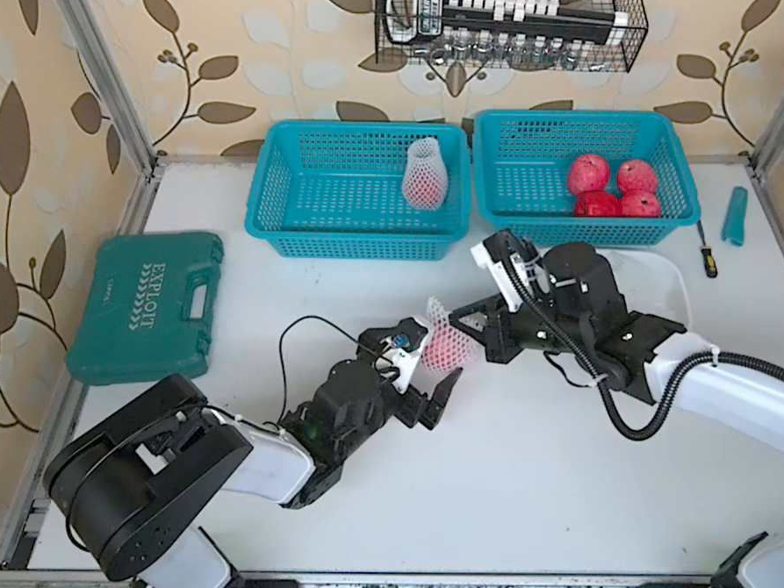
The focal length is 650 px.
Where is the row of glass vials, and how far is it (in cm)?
(459, 48), 90.2 cm
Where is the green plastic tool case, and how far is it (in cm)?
(148, 314), 96.3 cm
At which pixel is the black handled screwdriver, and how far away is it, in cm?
(711, 268), 105.9 cm
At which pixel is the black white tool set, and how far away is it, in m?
(421, 6), 0.851 m
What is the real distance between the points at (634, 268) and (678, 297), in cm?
8.4
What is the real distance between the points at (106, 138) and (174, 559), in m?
0.818
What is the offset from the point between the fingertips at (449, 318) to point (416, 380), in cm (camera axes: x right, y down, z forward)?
-4.3, 6.9, -4.7
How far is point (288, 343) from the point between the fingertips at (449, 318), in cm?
20.7
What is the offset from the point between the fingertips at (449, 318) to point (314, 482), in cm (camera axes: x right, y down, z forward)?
-15.1, 15.2, -14.8
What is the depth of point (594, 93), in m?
1.147
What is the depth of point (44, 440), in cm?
94.5
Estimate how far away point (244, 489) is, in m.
0.577
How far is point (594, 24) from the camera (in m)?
0.841
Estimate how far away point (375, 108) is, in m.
1.178
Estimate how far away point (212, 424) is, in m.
0.526
